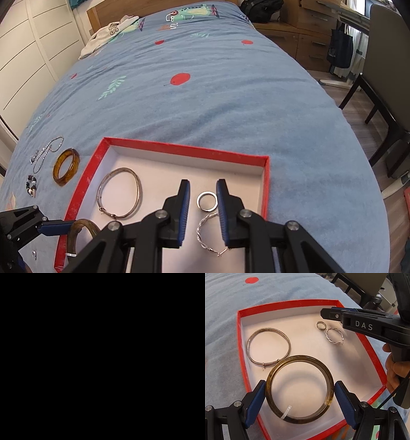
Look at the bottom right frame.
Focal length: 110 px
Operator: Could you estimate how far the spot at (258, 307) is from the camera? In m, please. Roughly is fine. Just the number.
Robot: 0.15
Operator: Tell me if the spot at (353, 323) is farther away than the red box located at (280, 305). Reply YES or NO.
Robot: NO
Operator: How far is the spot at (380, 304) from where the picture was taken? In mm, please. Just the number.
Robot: 1091
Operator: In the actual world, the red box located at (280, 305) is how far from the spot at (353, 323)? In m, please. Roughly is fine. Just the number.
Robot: 0.13
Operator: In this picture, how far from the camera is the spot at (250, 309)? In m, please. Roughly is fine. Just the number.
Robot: 0.15
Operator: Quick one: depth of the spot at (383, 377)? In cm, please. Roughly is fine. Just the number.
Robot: 16
